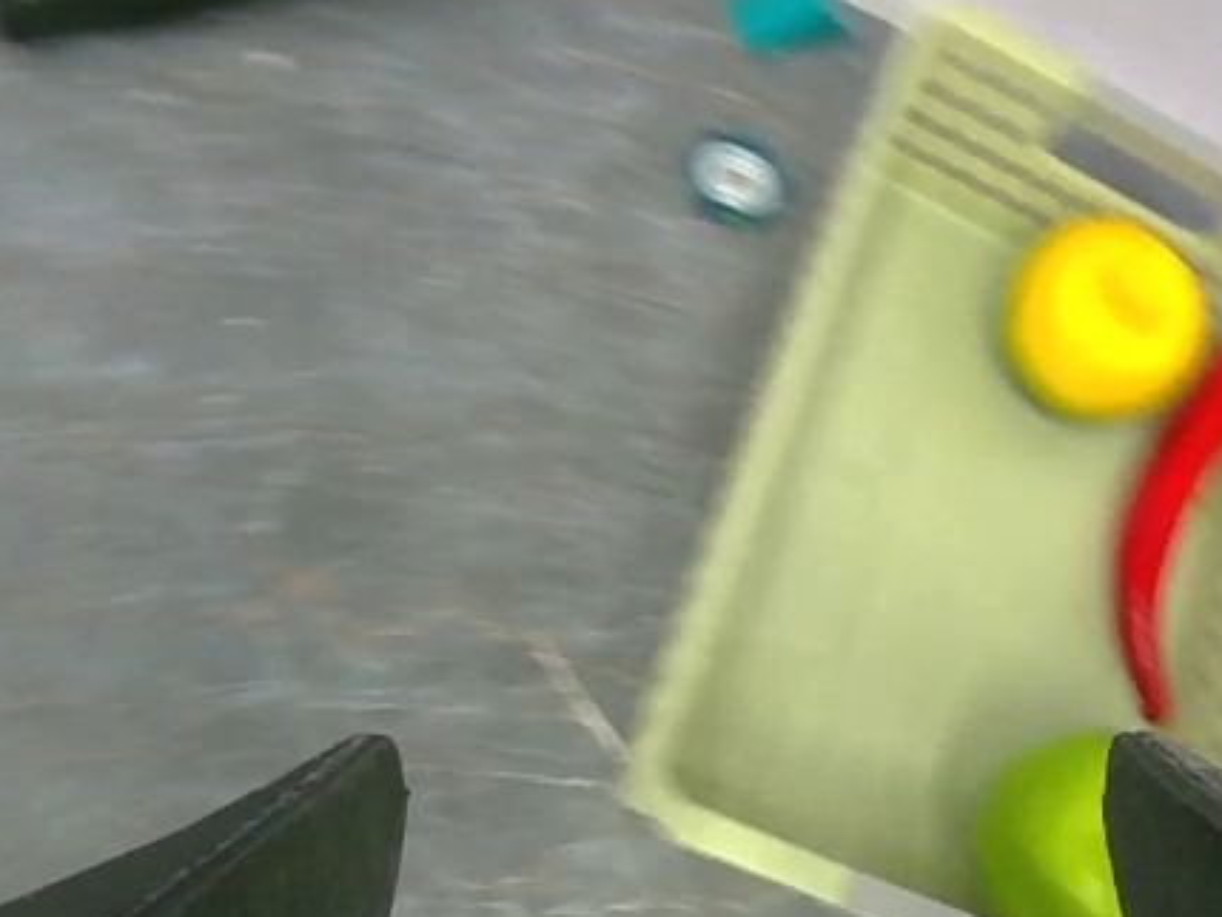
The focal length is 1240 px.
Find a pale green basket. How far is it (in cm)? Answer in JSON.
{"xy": [904, 585], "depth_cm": 45.2}
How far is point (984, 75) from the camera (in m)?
0.424
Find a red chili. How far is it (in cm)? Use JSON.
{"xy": [1175, 514], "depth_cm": 47.0}
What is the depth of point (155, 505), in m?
0.378
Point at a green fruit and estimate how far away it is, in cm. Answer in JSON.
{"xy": [1052, 847], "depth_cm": 38.0}
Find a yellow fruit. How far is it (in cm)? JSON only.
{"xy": [1106, 320], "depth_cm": 44.2}
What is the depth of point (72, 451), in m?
0.373
